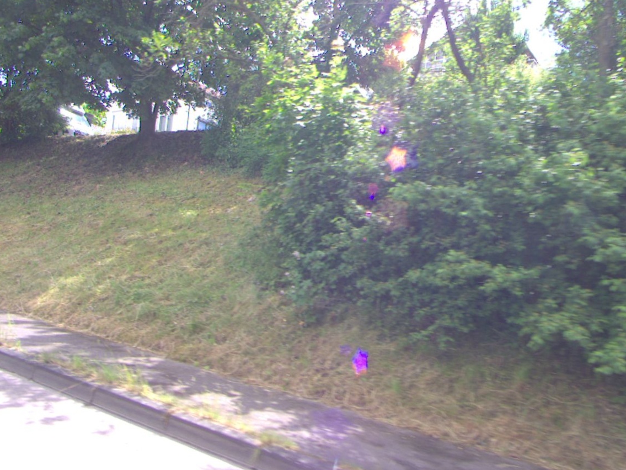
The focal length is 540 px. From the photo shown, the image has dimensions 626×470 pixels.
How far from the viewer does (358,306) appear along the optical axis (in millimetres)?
6525

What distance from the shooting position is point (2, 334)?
6.43 meters

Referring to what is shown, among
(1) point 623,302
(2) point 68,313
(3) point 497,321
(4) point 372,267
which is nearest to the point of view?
(1) point 623,302

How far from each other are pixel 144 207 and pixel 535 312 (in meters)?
10.4

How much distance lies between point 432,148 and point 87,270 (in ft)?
21.4

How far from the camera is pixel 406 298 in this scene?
19.6ft

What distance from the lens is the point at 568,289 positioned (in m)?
5.11

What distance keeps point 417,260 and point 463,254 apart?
0.93 metres

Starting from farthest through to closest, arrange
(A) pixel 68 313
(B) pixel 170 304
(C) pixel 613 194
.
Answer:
(A) pixel 68 313 → (B) pixel 170 304 → (C) pixel 613 194

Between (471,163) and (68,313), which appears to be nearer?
(471,163)

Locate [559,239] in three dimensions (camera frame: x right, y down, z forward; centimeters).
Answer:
(251, 4, 535)

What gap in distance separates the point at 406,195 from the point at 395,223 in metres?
1.15

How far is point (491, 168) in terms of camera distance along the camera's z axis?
5.25 metres

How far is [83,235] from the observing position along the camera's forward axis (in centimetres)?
1174

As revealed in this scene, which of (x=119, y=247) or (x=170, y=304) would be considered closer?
(x=170, y=304)

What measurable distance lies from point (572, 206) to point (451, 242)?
154 cm

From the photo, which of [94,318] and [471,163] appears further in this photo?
[94,318]

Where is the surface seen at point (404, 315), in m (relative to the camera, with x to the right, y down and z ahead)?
(1.04, 0.86, 6.03)

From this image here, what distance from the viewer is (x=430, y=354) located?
5.74m

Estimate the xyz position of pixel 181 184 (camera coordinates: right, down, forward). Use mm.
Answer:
(-3420, -1254, 14779)

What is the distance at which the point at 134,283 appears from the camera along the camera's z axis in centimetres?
887

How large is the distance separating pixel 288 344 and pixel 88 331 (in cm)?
316

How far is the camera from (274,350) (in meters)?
6.42
